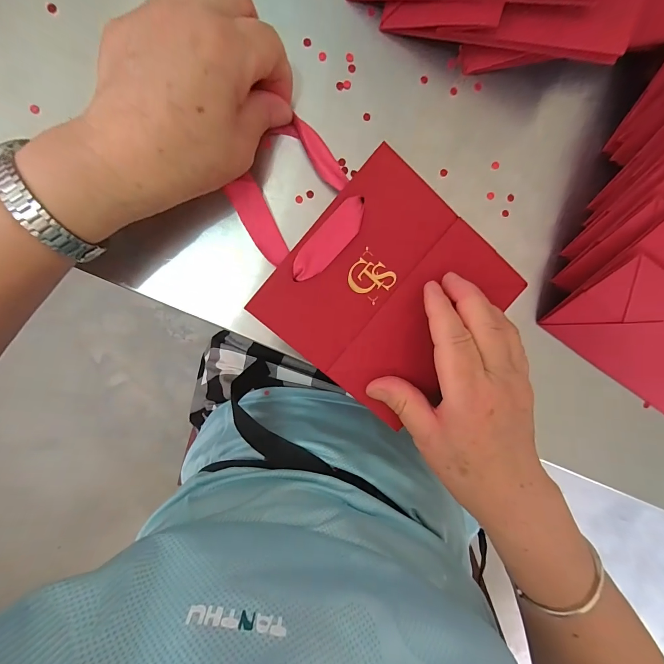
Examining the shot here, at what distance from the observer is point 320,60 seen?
214mm

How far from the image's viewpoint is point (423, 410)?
216 millimetres

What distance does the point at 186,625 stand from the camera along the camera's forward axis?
14.7cm

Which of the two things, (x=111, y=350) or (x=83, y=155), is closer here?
(x=83, y=155)

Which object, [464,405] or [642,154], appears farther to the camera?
[642,154]

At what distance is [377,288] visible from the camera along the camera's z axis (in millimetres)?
229

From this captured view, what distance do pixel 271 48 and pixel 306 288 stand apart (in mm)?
127

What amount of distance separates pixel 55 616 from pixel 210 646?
65mm

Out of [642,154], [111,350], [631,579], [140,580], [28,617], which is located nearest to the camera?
[28,617]

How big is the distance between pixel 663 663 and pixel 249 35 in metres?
0.45

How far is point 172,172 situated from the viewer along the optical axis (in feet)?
0.52

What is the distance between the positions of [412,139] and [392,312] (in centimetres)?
11.6

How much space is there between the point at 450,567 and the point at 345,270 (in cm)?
23.0

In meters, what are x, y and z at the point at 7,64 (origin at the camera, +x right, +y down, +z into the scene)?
(-0.265, -0.218, 0.273)

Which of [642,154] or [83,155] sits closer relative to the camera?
[83,155]

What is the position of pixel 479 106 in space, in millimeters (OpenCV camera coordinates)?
(99, -152, 225)

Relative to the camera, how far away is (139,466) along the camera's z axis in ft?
3.74

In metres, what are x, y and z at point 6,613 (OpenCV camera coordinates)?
(-0.127, 0.110, 0.131)

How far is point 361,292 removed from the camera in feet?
0.74

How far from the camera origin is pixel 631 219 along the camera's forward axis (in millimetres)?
203

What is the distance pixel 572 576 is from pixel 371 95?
1.059 ft

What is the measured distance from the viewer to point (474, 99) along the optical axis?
0.736 feet

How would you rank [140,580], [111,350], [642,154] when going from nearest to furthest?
[140,580]
[642,154]
[111,350]
